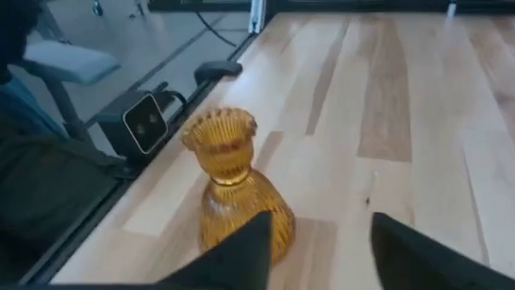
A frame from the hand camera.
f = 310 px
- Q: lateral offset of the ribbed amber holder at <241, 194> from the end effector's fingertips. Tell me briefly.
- I'd say 0.041 m left.
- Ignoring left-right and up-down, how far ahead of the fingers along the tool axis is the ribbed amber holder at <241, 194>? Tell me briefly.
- 0.068 m forward.
